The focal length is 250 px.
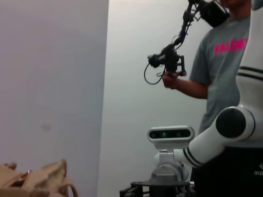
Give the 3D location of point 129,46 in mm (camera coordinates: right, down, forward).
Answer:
(12, -482, 2285)

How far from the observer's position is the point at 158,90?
2.368m

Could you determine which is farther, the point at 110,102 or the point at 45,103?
the point at 110,102

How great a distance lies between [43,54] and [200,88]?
0.733 meters

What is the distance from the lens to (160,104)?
2.383 m

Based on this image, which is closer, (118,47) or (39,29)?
(39,29)

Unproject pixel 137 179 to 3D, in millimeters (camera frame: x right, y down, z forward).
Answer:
(79, 769, 2400)

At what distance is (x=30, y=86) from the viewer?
86.7 centimetres

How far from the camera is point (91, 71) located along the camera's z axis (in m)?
0.957

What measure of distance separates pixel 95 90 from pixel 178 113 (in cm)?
159.2

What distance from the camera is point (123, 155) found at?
93.04 inches

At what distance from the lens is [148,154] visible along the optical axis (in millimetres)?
2402

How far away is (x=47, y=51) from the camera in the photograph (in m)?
0.903

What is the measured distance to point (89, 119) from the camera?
0.928 m

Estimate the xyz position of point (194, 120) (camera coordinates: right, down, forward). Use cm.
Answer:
(64.1, 20.3, 244.5)

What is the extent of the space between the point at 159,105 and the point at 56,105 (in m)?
1.590

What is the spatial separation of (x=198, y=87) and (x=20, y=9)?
0.830m

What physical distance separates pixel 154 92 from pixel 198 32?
2.233 feet

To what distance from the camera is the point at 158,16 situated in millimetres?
2300

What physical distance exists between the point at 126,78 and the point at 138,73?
0.116 meters
